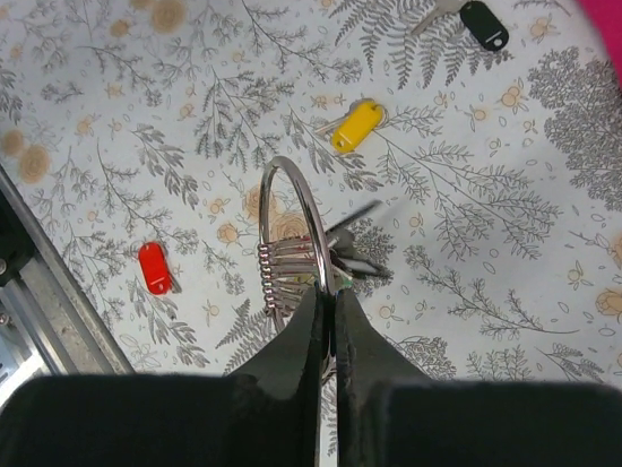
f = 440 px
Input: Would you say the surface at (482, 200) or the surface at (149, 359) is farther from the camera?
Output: The surface at (149, 359)
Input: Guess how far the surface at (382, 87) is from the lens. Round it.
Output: 36 cm
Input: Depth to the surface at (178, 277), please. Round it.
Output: 39 cm
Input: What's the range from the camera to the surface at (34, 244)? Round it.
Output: 44 cm
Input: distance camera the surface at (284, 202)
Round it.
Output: 37 cm
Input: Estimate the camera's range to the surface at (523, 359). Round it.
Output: 30 cm
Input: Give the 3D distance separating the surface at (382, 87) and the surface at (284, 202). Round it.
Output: 12 cm
